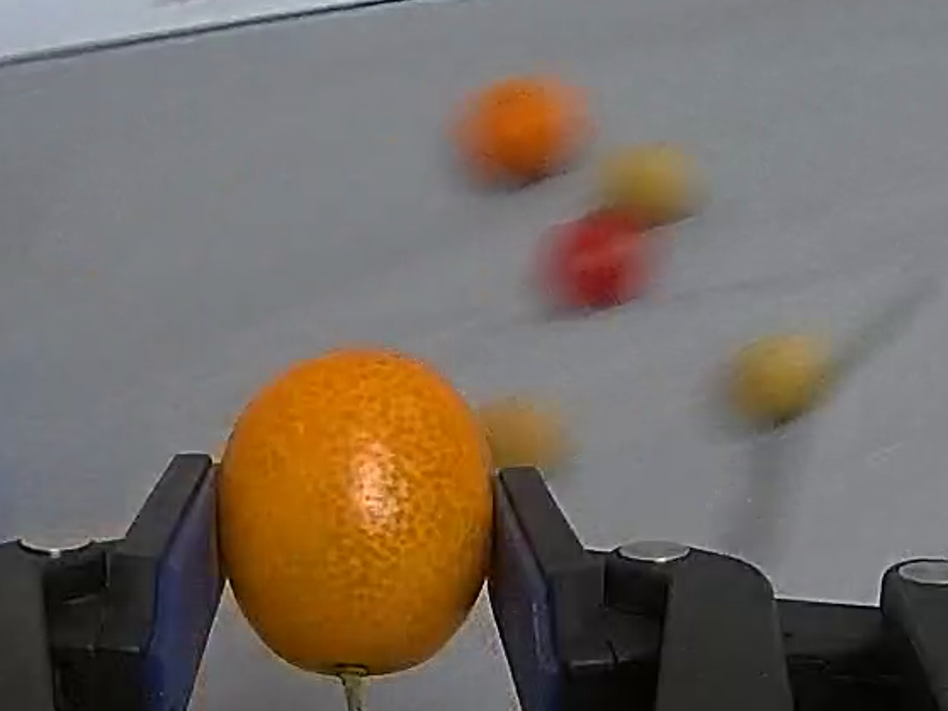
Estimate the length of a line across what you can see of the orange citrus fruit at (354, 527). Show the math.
True size ≈ 3.7 cm
Edge pixels: (354, 349), (354, 684)
Size in pixels = 684 - 349 = 335 px
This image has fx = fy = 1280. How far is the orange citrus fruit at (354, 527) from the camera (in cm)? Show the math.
Depth = focal length · true size / size in pixels = 1280 · 3.7 / 335 = 14.1 cm
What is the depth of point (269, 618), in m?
0.128
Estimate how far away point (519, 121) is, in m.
0.449
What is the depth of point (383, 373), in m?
0.139
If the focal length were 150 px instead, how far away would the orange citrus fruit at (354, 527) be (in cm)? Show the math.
Depth = focal length · true size / size in pixels = 150 · 3.7 / 335 = 1.7 cm
